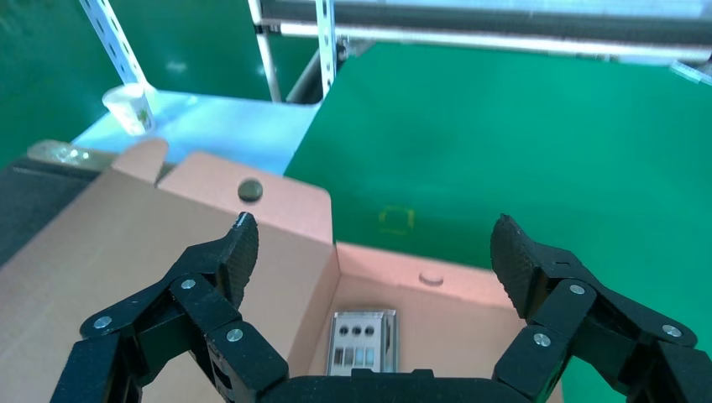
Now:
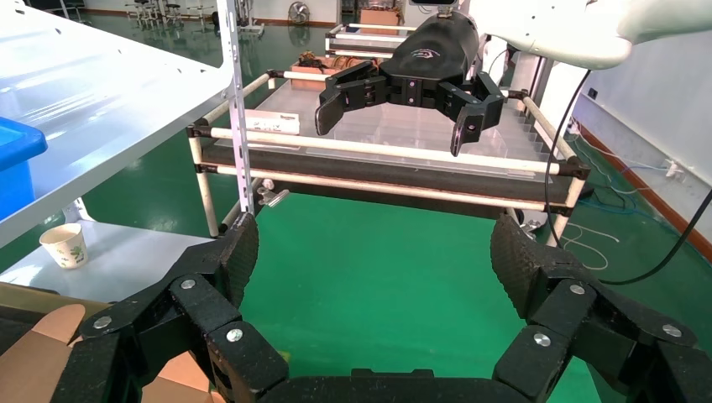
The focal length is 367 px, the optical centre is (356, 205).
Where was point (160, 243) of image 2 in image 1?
[229, 110]
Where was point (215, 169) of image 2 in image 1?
[278, 27]
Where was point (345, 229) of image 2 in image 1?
[456, 77]
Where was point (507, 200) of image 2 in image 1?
[657, 47]
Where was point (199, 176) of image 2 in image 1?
[259, 38]
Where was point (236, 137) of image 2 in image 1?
out of view
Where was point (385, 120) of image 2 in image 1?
out of view
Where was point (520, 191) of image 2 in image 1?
[681, 32]
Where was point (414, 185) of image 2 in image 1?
[527, 35]
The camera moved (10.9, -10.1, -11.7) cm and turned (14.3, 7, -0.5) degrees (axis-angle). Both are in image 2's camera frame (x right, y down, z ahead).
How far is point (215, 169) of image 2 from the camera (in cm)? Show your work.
Match in image 1: (278, 27)
Lens distortion: small
With the camera's turn undone = (278, 27) rotated by (-14.3, -7, 0.5) degrees = (239, 125)
Shift in y = 125 - 169 = -44 px
Pixels from centre = 125 - 205 = -80 px
Depth = (focal length · move down - pixels from centre · move ahead) / shift = (367 · (-10.1) - (-80) · (-11.7)) / (-44) = (-3706.7 - 936) / (-44) = -4642.7 / (-44) = 105.5 cm
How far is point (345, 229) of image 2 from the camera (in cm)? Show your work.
Match in image 1: (456, 77)
Lens distortion: small
With the camera's turn undone = (456, 77) rotated by (-14.3, -7, 0.5) degrees = (406, 176)
Shift in x = 406 - 345 = 61 px
Pixels from centre = 406 - 356 = 50 px
Depth = (focal length · move right - pixels from centre · move ahead) / shift = (367 · 10.9 - 50 · (-11.7)) / 61 = (4000.3 - (-585)) / 61 = 4585.3 / 61 = 75.2 cm
